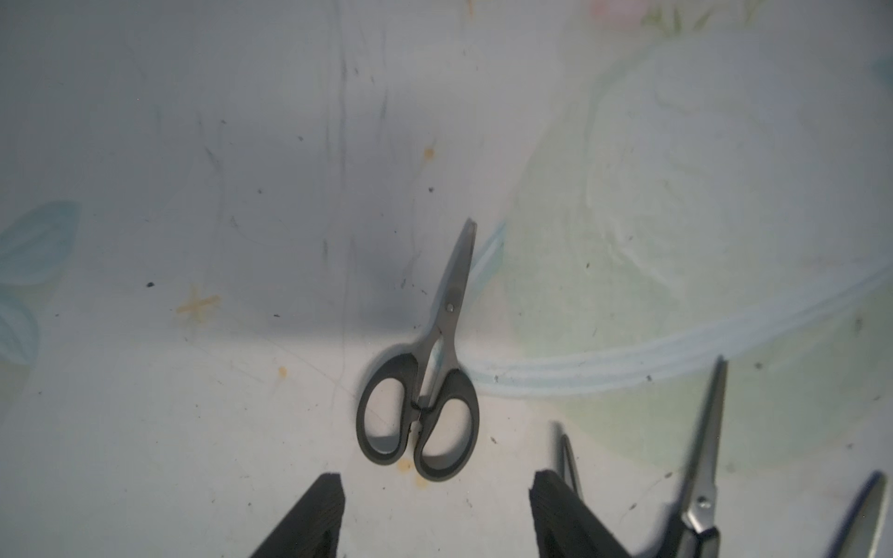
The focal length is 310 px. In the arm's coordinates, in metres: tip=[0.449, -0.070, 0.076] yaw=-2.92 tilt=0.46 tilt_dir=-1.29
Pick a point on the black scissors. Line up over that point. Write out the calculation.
Black scissors: pixel (407, 367)
Spot straight below the gripper: (440, 404)
Gap right in the picture ≈ -0.015 m
Gap up in the picture ≈ 0.018 m
Picture right, in the arm's axes = (cos(yaw), sin(yaw)) = (cos(-2.92), sin(-2.92)) = (-0.976, -0.220)
Picture up, in the arm's axes = (-sin(yaw), cos(yaw)) = (0.220, -0.976)
Move = gap right × picture right + gap up × picture up = -0.015 × (-0.976, -0.220) + 0.018 × (0.220, -0.976) = (0.019, -0.014) m
New position = tip + move = (0.449, -0.070) + (0.019, -0.014) = (0.468, -0.084) m
Length of the move = √(0.019² + (-0.014)²) = 0.024 m
Already lined up (within 0.02 m)? 0.024 ≥ 0.02, so no
